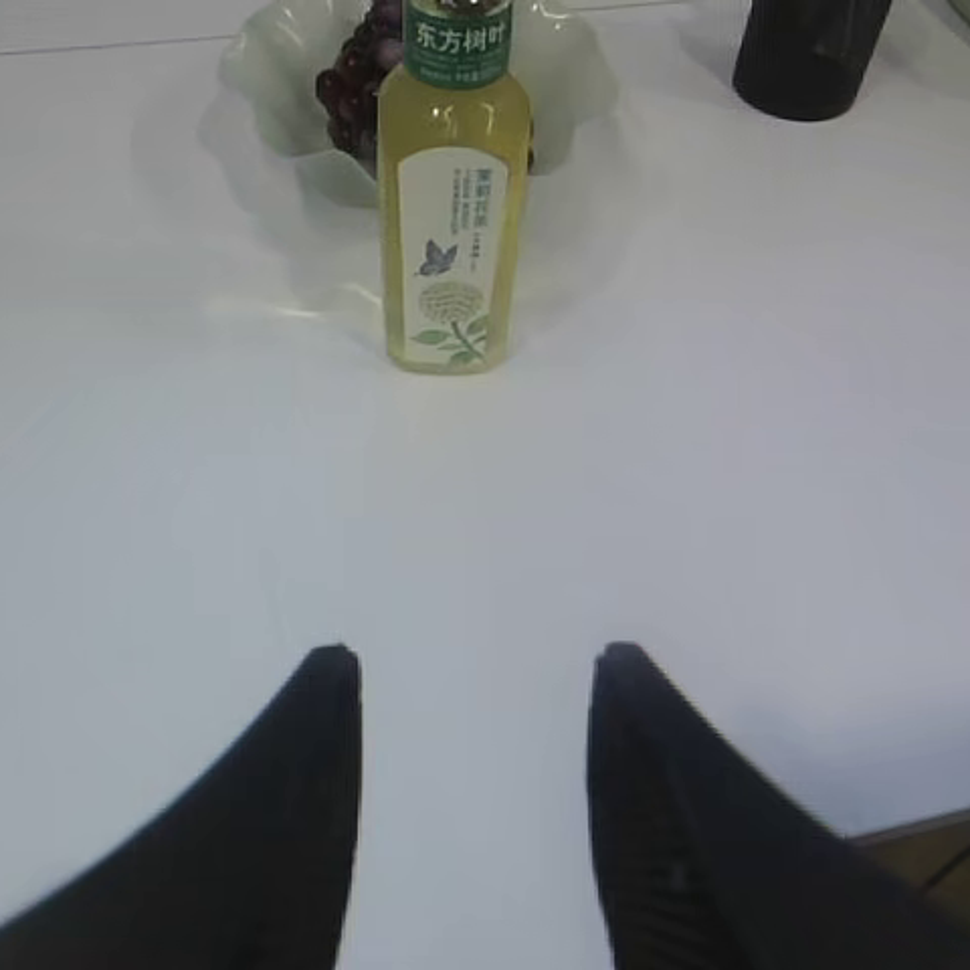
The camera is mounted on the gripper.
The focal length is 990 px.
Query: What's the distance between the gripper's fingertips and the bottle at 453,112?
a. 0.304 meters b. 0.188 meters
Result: a
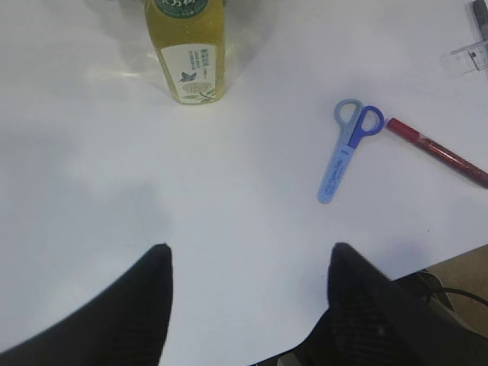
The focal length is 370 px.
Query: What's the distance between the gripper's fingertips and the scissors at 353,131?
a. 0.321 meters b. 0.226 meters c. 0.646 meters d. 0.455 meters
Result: a
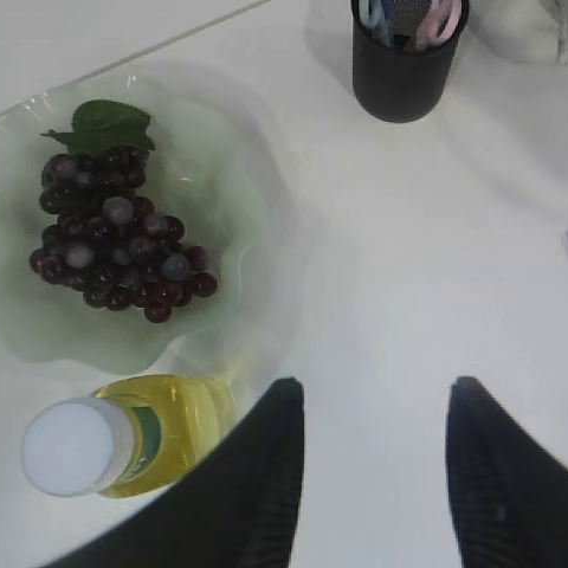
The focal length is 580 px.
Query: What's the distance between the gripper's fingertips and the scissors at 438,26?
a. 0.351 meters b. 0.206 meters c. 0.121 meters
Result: a
